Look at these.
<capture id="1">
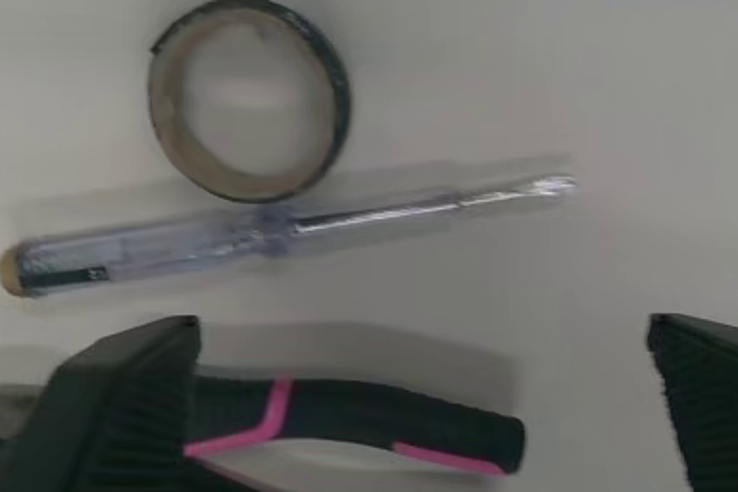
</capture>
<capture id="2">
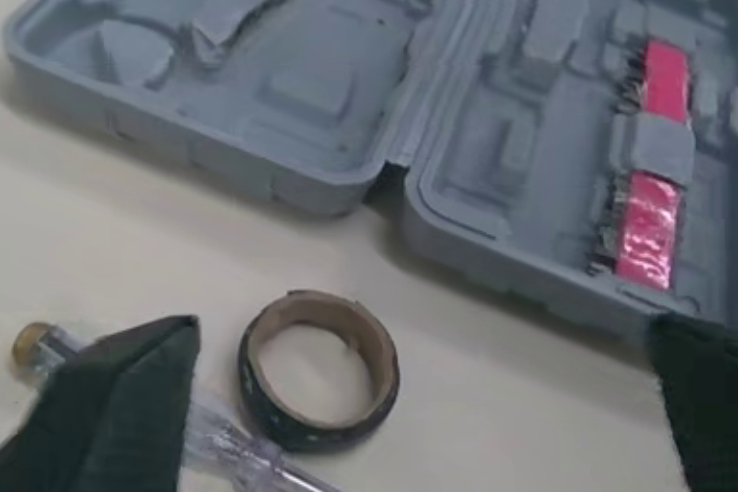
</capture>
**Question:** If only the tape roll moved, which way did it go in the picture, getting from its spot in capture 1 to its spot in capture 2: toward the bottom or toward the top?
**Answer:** toward the bottom

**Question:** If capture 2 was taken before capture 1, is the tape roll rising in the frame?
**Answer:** yes

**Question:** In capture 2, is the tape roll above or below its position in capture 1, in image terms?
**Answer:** below

